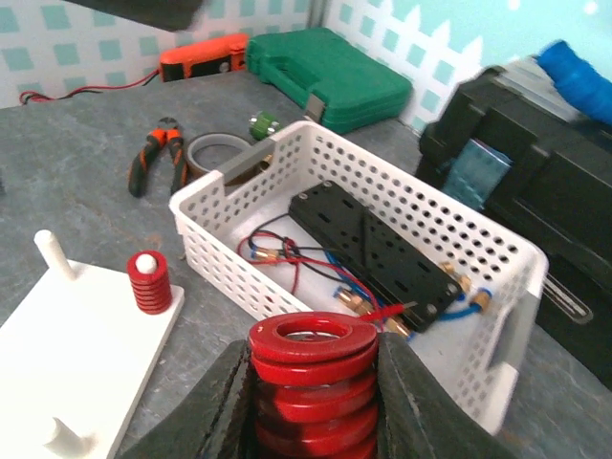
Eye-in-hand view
the small red spring seen at (148, 282) grip opening: 0.03 metres.
the large red spring seen at (313, 382)-the plate closer to camera: The large red spring.
the white perforated basket compared to the tape roll, nearer: The white perforated basket.
